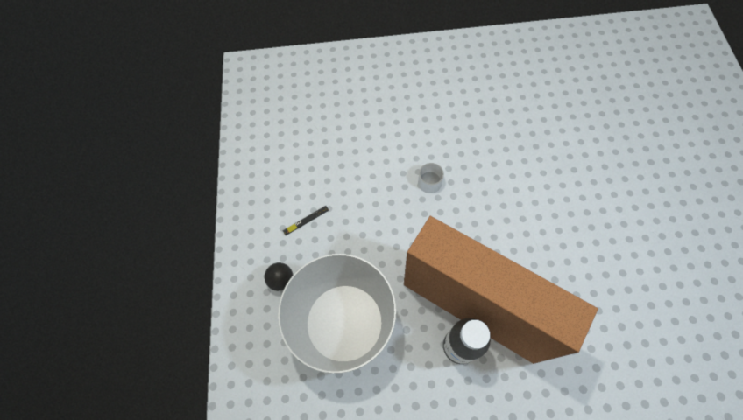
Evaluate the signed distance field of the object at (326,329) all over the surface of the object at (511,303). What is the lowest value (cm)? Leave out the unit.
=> 2.8
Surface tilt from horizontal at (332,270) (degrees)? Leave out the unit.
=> 79
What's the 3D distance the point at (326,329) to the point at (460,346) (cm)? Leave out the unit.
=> 19.1
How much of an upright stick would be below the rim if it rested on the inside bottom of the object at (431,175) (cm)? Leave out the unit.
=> 2.6
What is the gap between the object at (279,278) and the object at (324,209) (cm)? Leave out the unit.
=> 5.0
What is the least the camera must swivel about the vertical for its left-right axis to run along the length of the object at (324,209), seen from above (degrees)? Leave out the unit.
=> 32
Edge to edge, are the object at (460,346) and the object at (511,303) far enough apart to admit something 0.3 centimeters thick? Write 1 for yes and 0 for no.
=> 1
